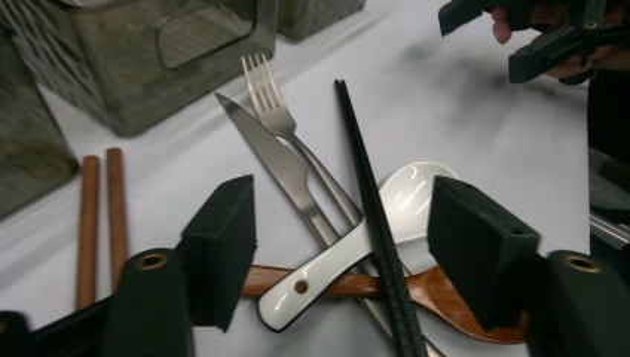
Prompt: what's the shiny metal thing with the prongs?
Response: a metal fork

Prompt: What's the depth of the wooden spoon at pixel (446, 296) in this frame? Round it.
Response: 15 cm

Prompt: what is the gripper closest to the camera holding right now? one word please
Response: nothing

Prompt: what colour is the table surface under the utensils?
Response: the table surface is white.

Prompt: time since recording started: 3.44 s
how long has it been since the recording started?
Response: it's been 3.44 s since the recording started.

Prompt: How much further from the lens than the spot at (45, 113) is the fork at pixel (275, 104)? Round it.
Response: 9 cm

